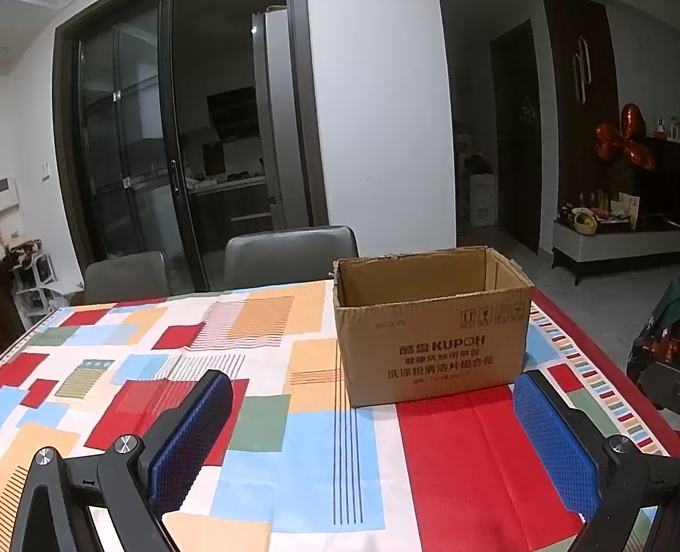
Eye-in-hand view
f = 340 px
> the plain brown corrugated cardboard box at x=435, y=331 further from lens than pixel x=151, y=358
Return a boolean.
false
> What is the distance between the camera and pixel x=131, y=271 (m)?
approximately 0.901 m
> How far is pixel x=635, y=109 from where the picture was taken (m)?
approximately 1.703 m
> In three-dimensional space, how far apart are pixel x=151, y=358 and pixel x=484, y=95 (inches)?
approximately 153.2 in
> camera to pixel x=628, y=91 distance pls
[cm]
approximately 174.0 cm
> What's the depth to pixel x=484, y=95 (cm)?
approximately 315.7 cm
